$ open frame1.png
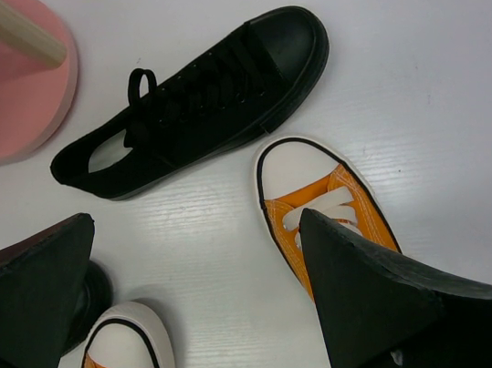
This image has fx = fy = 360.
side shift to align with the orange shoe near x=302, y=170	right 7.7 cm
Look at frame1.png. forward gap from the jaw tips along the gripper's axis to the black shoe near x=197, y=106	13.7 cm
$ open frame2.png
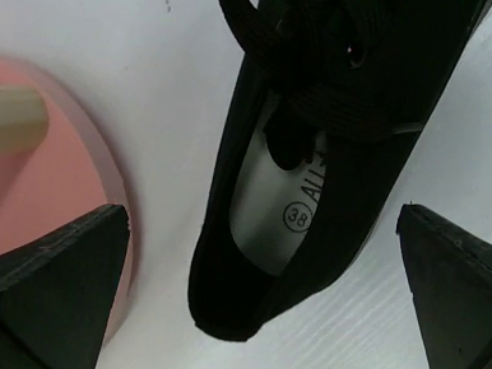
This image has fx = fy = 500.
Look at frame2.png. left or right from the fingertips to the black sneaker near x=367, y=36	right
